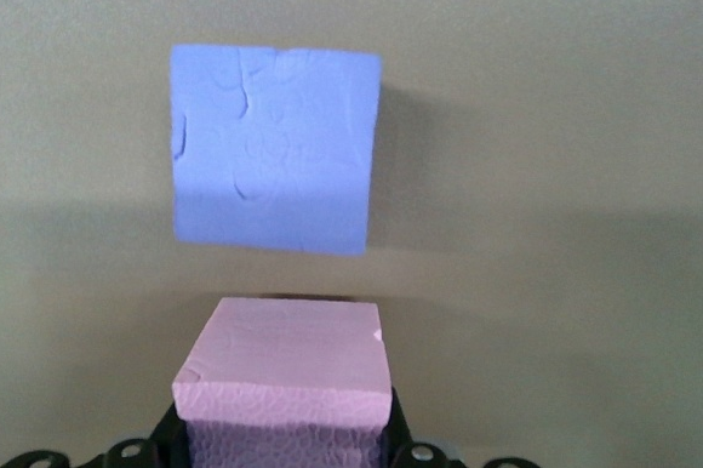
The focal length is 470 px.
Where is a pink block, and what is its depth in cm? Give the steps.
Pixel: (281, 388)
Edges: (179, 414), (388, 414)
Size in the image = 388 - 179 = 209 px
Actual size ≈ 5.8 cm
Distance from the camera = focal length × actual size / size in the image = 470 × 5.8 / 209 = 13.0 cm
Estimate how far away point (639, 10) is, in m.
0.173
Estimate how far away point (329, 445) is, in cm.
12.5
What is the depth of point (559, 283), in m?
0.208
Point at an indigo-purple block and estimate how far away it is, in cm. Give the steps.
Pixel: (273, 125)
Edges: (171, 141), (371, 154)
Size in the image = √((371 - 171)² + (154 - 141)²) = 200 px
Actual size ≈ 5.8 cm
Distance from the camera = focal length × actual size / size in the image = 470 × 5.8 / 200 = 13.6 cm
